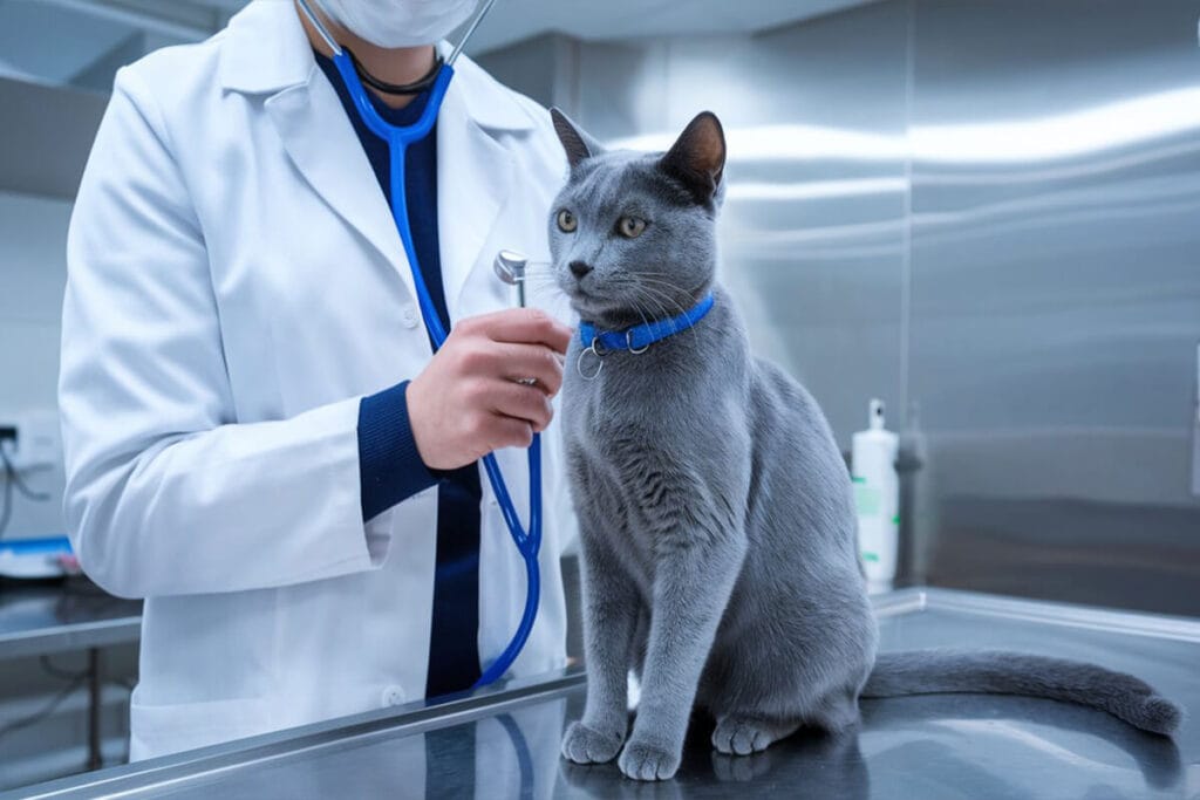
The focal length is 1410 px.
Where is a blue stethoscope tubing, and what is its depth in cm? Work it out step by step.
Pixel: (440, 336)
Endpoints: (348, 53), (516, 657)
Size in the image = √((516 − 348)² + (657 − 53)²) = 627 px
Actual size ≈ 42.3 cm
Depth = focal length × actual size ÷ size in the image = 1410 × 42.3 ÷ 627 = 95.1 cm
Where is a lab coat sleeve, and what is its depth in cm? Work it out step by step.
Pixel: (182, 401)
Endpoints: (120, 73), (246, 588)
Size in the image = √((246 − 120)² + (588 − 73)²) = 530 px
Actual size ≈ 32.8 cm
Depth = focal length × actual size ÷ size in the image = 1410 × 32.8 ÷ 530 = 87.3 cm
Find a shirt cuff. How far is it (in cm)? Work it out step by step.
Pixel: (388, 452)
Endpoints: (386, 389), (390, 506)
Size in the image = √((390 − 386)² + (506 − 389)²) = 117 px
Actual size ≈ 7.1 cm
Depth = focal length × actual size ÷ size in the image = 1410 × 7.1 ÷ 117 = 85.6 cm
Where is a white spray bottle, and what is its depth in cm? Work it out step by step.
Pixel: (878, 498)
Endpoints: (872, 400), (880, 589)
Size in the image = √((880 − 872)² + (589 − 400)²) = 189 px
Actual size ≈ 23.5 cm
Depth = focal length × actual size ÷ size in the image = 1410 × 23.5 ÷ 189 = 175.3 cm
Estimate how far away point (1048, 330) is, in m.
1.644
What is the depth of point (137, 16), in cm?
170.1
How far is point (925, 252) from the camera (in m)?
1.780
